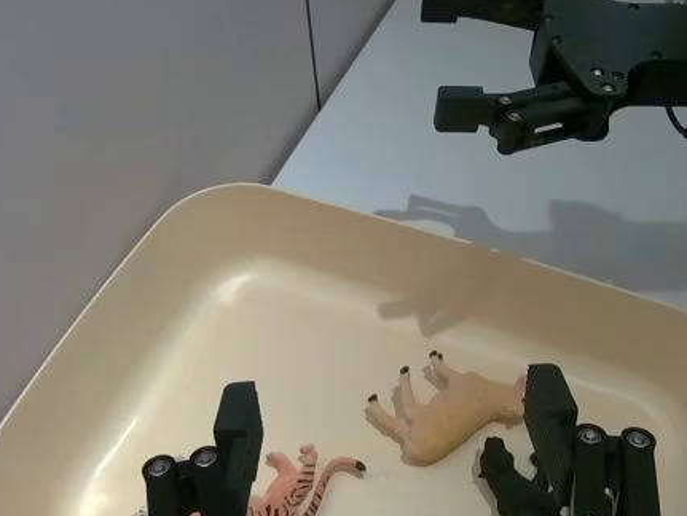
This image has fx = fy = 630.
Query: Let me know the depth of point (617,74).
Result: about 10.7 inches
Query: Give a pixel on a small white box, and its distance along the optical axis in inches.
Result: not in frame
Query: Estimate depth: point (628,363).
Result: about 15.5 inches
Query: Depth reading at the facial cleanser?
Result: no facial cleanser in this image
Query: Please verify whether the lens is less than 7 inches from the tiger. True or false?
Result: false
